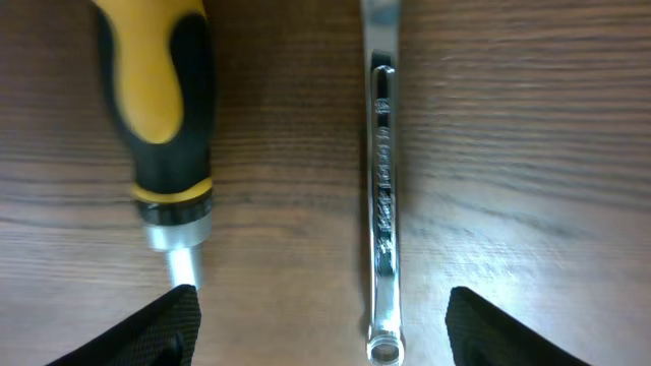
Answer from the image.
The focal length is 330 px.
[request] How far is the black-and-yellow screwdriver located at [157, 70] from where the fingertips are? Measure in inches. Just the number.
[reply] 3.0
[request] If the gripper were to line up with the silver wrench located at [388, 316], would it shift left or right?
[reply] right
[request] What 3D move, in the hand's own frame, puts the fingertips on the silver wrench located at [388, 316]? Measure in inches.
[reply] right by 1.0, then down by 1.2, then forward by 0.9
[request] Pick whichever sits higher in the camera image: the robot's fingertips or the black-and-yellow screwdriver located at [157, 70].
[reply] The black-and-yellow screwdriver located at [157, 70]
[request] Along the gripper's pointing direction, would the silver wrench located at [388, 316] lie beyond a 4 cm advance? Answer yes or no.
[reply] No
